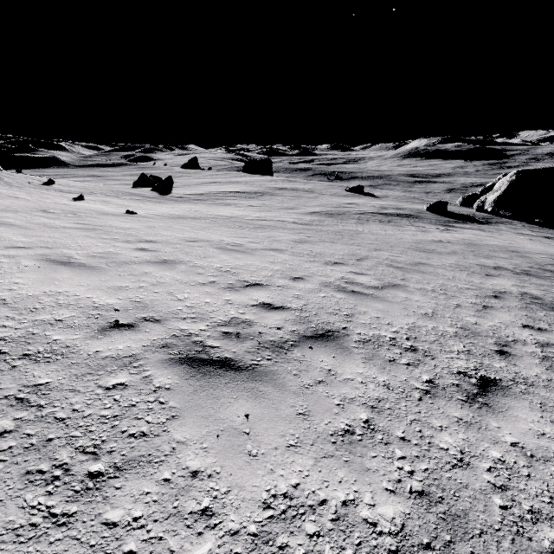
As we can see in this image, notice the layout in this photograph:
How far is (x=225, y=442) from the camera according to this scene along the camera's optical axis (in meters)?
2.23

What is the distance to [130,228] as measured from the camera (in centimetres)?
965

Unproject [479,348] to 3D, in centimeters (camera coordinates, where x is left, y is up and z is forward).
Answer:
(-344, -121, 470)

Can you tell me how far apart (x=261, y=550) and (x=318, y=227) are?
1644cm

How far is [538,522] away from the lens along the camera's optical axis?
6.87 feet

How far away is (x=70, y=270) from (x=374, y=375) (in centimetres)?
533

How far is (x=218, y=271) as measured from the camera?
638cm

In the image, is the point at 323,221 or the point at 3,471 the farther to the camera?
the point at 323,221

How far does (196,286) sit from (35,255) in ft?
10.4

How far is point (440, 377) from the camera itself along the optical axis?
3664mm

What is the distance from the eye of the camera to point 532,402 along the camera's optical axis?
3488 mm

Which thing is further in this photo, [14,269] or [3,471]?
[14,269]

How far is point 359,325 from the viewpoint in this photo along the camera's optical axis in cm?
479

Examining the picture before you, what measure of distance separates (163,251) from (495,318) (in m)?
8.18

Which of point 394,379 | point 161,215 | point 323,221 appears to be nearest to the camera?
point 394,379

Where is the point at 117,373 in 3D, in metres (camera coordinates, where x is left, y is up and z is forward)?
(1.57, -0.95, 2.72)

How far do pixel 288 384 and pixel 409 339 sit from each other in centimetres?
260

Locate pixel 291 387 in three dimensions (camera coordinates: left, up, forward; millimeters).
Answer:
(-155, -1196, 3002)

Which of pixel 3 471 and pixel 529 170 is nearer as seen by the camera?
pixel 3 471

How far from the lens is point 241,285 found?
5758 millimetres

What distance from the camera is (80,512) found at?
1632mm

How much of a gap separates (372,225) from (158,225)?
14.3 meters

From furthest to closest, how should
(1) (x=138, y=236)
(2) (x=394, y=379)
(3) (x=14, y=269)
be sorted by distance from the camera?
(1) (x=138, y=236)
(3) (x=14, y=269)
(2) (x=394, y=379)
